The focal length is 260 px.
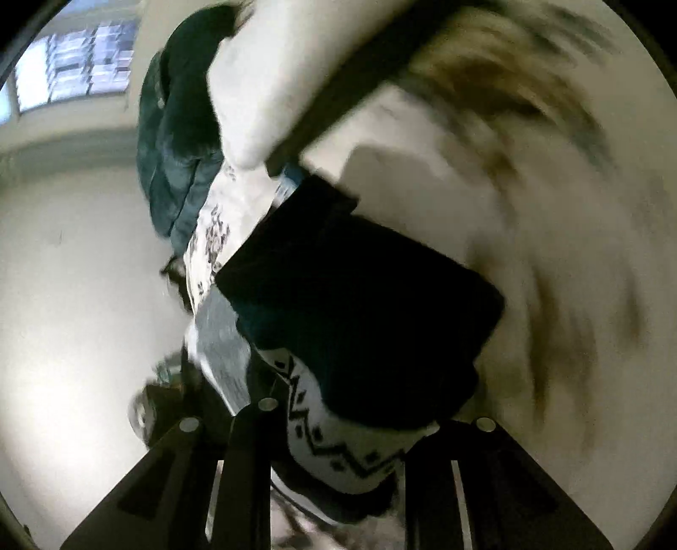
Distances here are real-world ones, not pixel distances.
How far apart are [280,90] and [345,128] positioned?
0.078m

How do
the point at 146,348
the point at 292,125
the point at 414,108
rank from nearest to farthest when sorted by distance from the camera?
the point at 414,108 → the point at 292,125 → the point at 146,348

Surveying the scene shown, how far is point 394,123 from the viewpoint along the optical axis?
0.606 ft

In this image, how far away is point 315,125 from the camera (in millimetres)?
249

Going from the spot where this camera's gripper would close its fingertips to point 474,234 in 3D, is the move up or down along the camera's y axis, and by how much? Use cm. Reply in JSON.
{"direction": "up", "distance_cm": 7.3}

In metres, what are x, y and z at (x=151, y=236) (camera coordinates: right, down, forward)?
(-1.389, -0.399, 1.614)

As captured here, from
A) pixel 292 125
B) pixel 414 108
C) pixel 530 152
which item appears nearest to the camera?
pixel 530 152

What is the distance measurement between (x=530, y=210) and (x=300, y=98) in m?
0.231

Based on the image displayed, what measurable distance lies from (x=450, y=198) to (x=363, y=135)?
10.9cm

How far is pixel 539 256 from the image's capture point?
12.0 centimetres

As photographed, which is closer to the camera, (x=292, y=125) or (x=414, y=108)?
(x=414, y=108)

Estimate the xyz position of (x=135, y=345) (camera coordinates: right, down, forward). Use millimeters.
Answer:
(-1557, 444, 1577)

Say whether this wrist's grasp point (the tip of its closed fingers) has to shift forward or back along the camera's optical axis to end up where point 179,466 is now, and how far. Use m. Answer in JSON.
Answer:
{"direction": "back", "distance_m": 0.082}

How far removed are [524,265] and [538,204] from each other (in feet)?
0.130

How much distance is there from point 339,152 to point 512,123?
0.171 metres

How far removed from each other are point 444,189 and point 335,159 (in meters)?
0.126

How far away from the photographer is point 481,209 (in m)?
0.148

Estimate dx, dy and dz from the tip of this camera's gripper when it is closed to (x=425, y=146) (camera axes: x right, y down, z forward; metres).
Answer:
(0.071, -0.146, 0.040)

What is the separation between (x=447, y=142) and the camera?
0.511 feet

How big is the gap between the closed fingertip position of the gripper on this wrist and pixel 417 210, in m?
0.129

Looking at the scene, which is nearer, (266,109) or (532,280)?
(532,280)

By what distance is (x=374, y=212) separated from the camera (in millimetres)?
216

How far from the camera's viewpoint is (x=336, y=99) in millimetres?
214

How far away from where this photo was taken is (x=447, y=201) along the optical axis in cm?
16.7

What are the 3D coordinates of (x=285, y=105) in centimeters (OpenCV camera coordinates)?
(-4.8, -19.0, 21.6)

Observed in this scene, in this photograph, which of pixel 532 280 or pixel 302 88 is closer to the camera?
pixel 532 280

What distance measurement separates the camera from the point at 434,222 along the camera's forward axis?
6.95 inches
